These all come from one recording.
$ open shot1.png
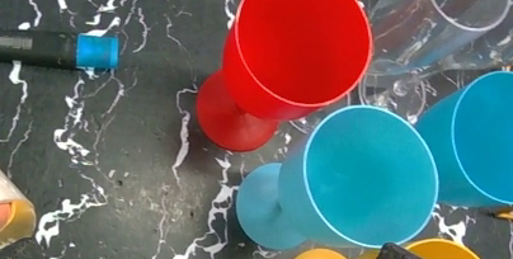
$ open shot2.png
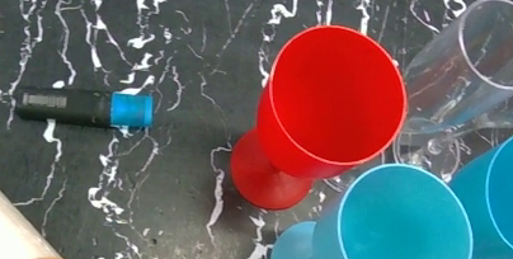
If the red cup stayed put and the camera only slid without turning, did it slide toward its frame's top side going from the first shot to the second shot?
Yes.
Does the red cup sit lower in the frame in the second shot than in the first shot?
Yes.
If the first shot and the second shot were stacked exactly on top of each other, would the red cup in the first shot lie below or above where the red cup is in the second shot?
Above.
